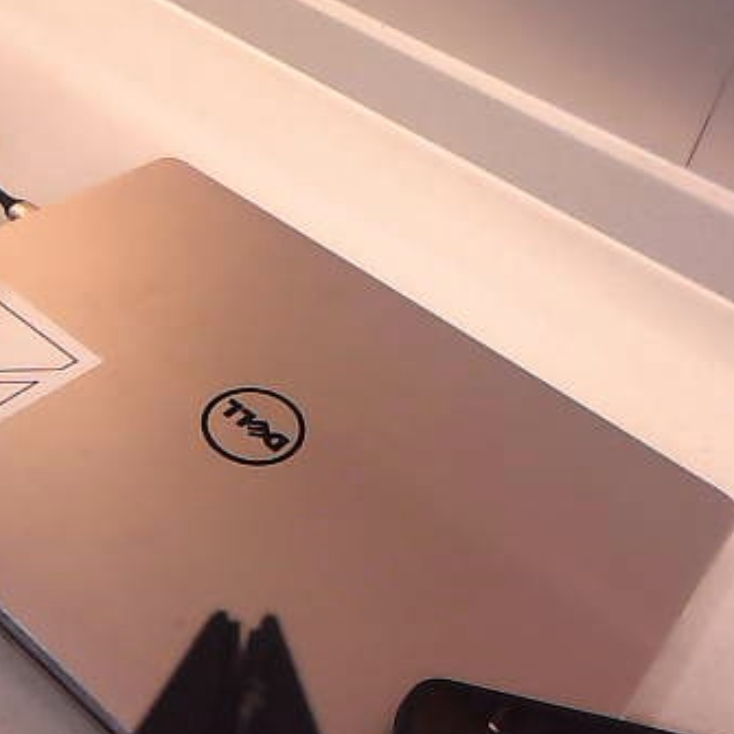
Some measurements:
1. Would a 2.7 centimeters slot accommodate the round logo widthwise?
No.
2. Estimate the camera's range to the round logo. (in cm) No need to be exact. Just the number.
38
